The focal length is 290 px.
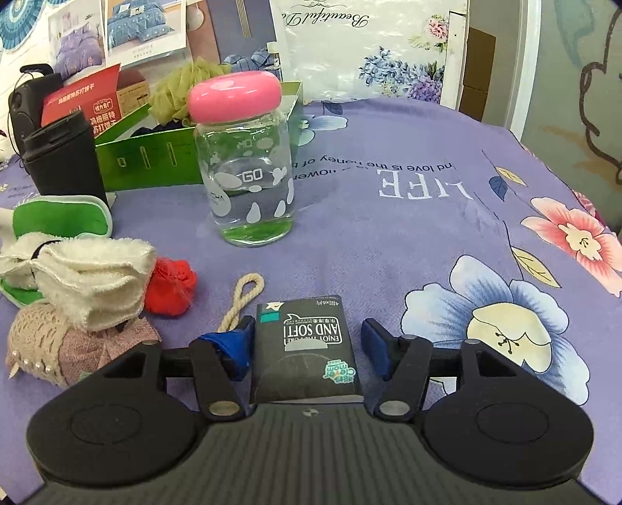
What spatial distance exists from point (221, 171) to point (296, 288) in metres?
0.09

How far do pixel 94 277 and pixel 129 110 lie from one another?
471mm

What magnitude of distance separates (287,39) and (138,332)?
0.51 meters

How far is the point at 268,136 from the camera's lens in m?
0.18

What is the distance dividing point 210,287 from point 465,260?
19.2 cm

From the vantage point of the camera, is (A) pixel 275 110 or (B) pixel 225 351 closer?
(B) pixel 225 351

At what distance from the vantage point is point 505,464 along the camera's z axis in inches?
1.26

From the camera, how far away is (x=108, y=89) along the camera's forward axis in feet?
1.17

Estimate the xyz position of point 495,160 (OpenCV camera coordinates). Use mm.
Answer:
(271, -137, 350)

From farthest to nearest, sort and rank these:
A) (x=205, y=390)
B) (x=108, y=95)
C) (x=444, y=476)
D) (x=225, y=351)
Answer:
(x=108, y=95) → (x=225, y=351) → (x=205, y=390) → (x=444, y=476)

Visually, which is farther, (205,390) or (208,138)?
(208,138)

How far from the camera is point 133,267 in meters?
0.13

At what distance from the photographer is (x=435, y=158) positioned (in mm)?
335

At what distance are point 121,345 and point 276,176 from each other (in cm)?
14.8

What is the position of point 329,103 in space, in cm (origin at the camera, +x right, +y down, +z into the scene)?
(3.4, -27.5, 48.3)

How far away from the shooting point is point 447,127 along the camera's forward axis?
1.361 feet

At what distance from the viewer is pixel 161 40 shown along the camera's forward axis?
383 mm

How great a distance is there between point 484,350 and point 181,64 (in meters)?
0.63

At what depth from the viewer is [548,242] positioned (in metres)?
0.22

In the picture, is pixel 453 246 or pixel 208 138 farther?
pixel 453 246

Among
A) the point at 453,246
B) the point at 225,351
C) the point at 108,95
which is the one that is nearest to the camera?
the point at 225,351

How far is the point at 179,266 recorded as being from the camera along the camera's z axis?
0.17 meters

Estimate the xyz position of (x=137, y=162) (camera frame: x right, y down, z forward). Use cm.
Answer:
(-20.3, -10.5, 28.3)
